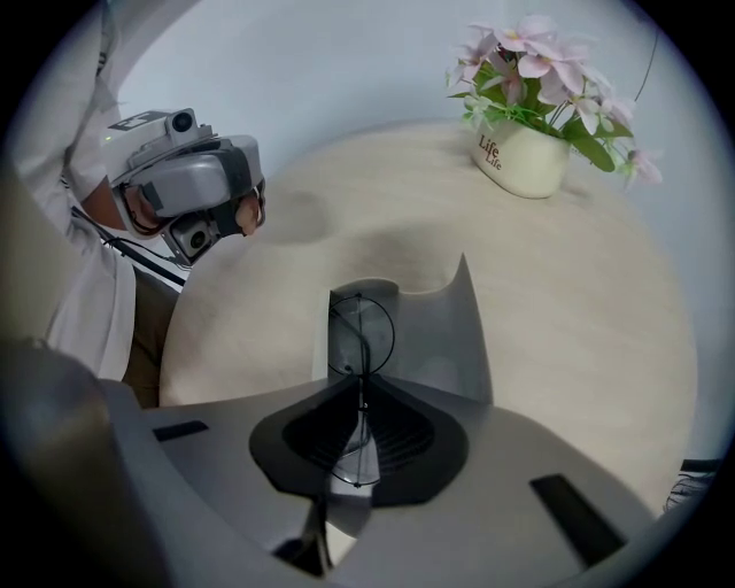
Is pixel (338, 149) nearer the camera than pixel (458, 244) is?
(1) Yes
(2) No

2

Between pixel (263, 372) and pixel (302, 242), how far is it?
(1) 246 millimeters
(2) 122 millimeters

2

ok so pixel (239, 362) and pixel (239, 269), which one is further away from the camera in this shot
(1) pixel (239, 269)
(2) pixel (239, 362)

1

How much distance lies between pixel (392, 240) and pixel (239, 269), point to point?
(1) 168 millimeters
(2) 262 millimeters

1

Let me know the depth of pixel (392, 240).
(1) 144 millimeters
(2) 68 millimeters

1

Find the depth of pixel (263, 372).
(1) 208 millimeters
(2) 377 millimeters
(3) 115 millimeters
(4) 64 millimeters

3

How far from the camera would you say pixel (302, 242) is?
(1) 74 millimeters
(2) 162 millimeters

2

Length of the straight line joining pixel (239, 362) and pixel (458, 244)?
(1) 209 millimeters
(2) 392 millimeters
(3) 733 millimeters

1

